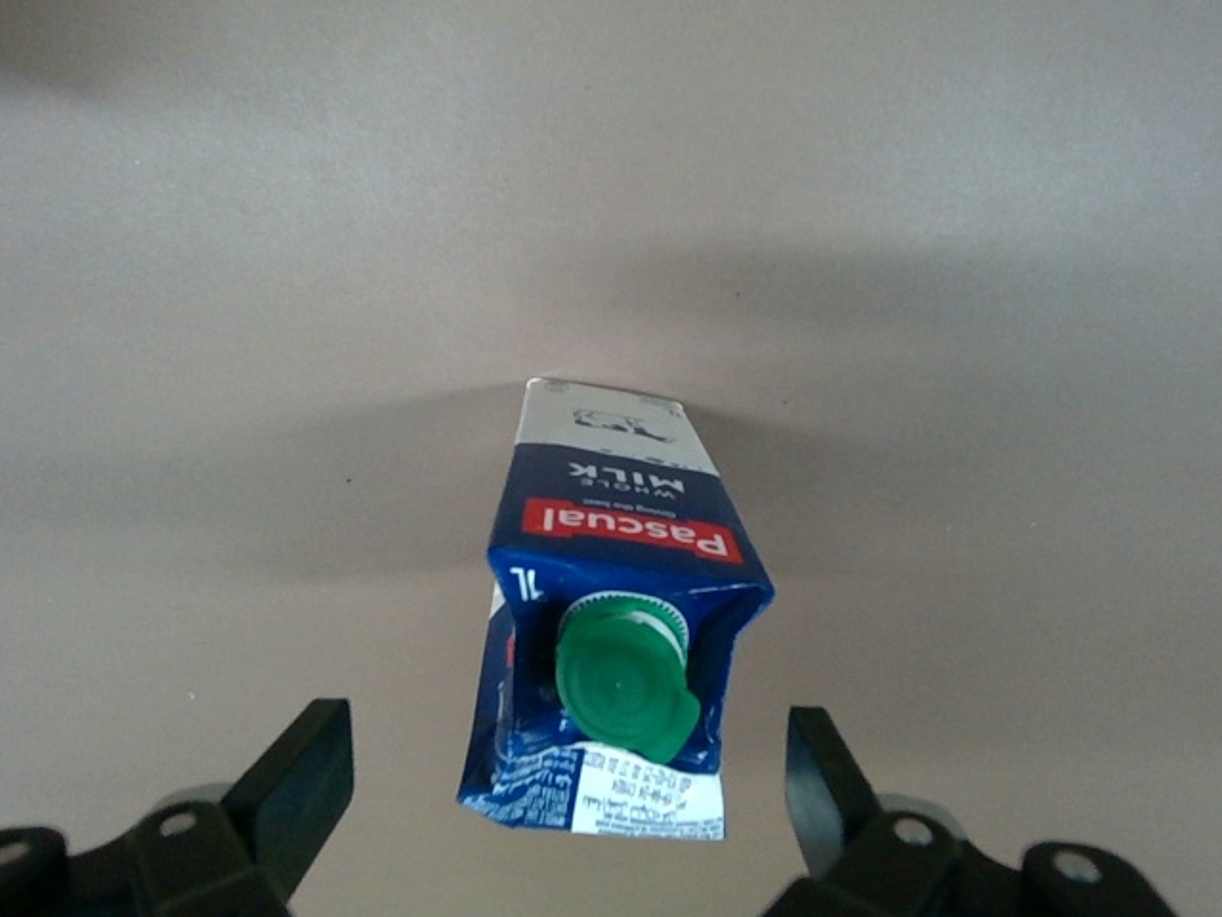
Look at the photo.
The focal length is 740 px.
**What depth would a depth sensor at the camera report for the gable?**
approx. 18.0 centimeters

**How wide must the gripper open to fit around the green cap?**
approx. 2.9 centimeters

**Tell me how far into the scene the green cap sits, measured from the camera.**
approx. 16.5 centimeters

